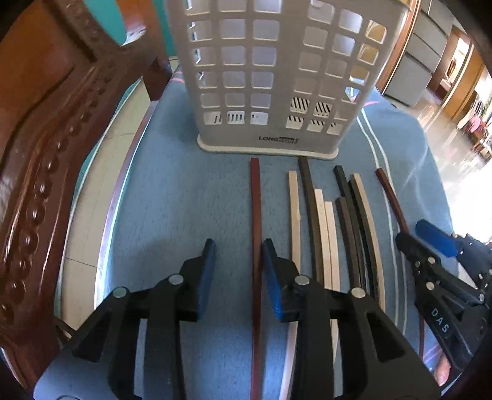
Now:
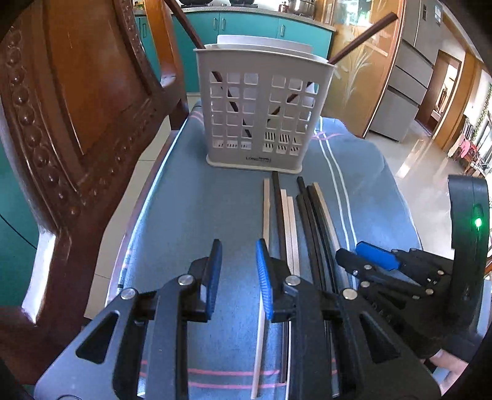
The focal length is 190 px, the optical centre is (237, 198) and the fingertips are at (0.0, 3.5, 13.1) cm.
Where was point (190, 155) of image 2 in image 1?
[172, 137]
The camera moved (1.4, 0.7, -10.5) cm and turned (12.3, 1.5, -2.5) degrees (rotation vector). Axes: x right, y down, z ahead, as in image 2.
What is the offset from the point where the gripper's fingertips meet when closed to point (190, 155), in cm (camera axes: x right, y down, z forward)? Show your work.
Match in image 1: (172, 137)
Lens distortion: too large to triangulate
Depth by eye ≈ 24.6 cm
Right of the camera ≈ -6.4 cm
Down from the camera ≈ -5.9 cm
Offset = (right, down, depth) − fingertips = (-6.4, -5.9, 24.6) − (0.0, 3.5, 13.1) = (-6.4, -9.4, 11.5) cm
Would the fingertips close on that exact spot? no
